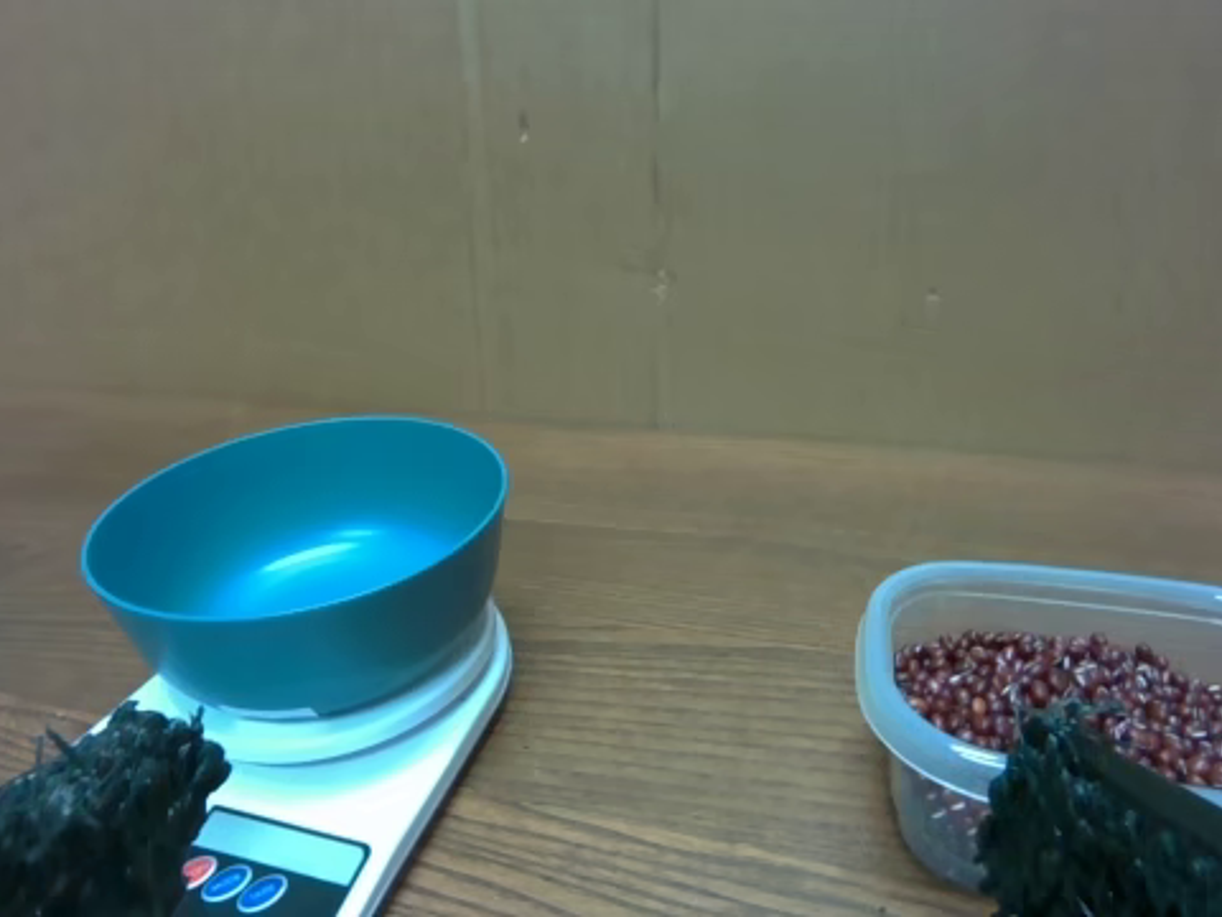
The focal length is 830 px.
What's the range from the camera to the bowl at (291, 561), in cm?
Roughly 40.6 centimeters from the viewpoint.
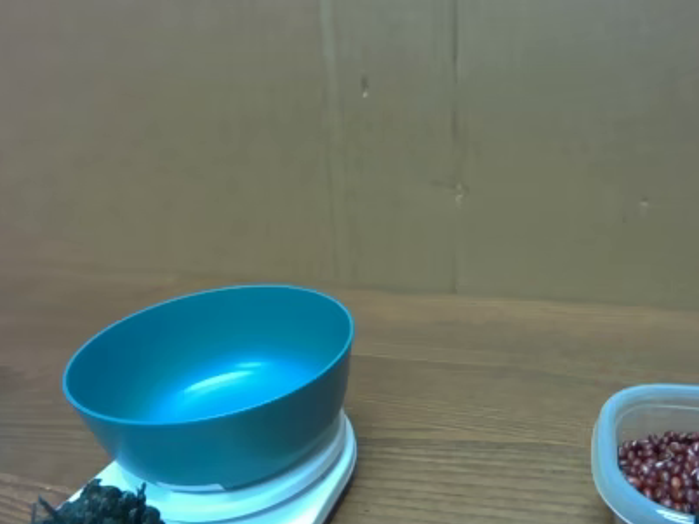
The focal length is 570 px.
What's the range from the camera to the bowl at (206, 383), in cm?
Roughly 40.6 centimeters from the viewpoint.
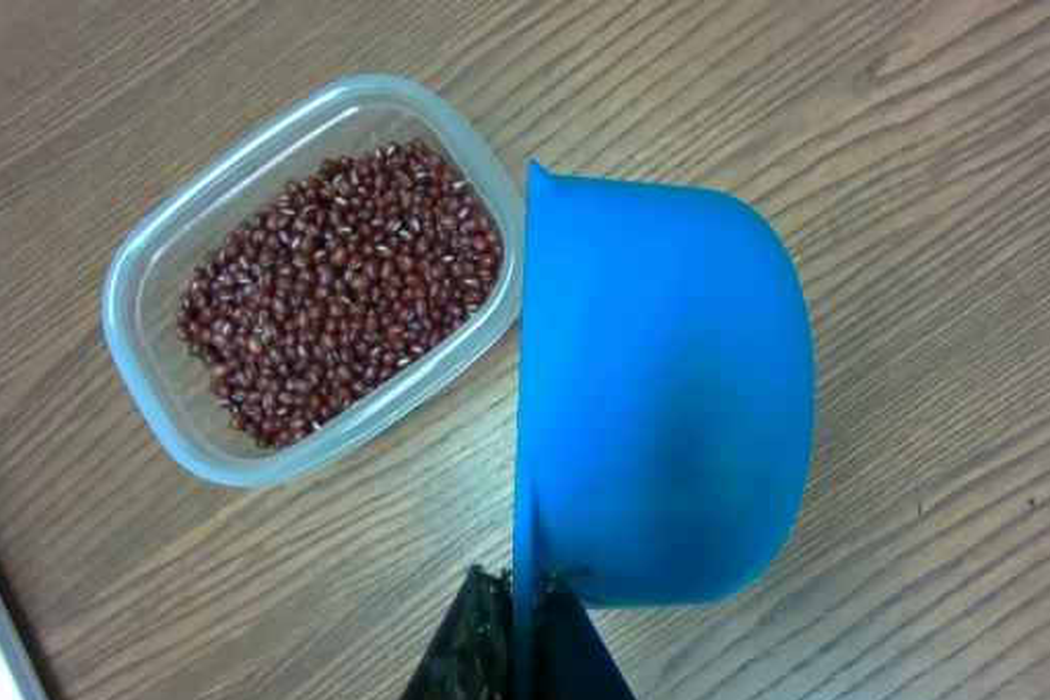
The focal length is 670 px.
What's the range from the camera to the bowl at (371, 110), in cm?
Roughly 25.7 centimeters from the viewpoint.
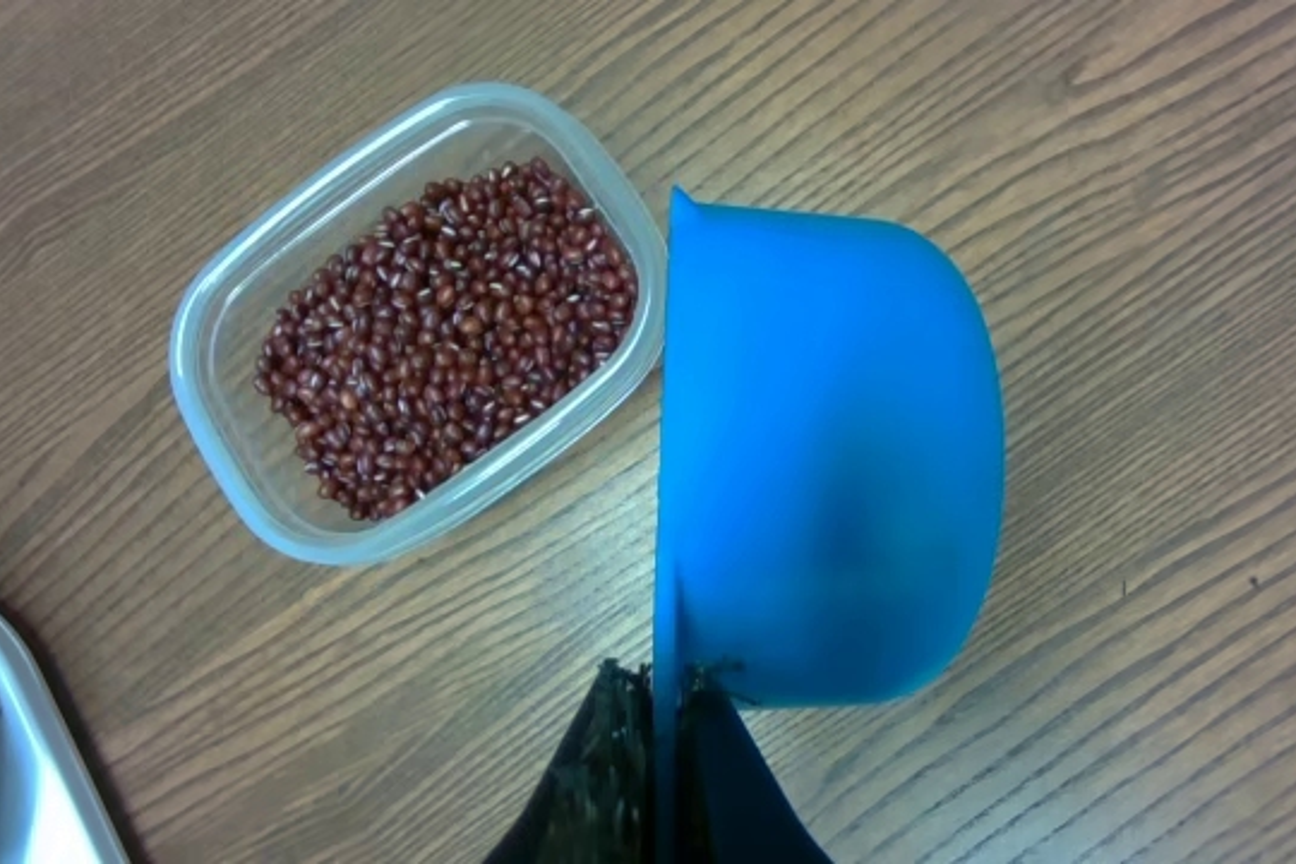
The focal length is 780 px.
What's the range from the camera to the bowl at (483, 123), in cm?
Roughly 25.7 centimeters from the viewpoint.
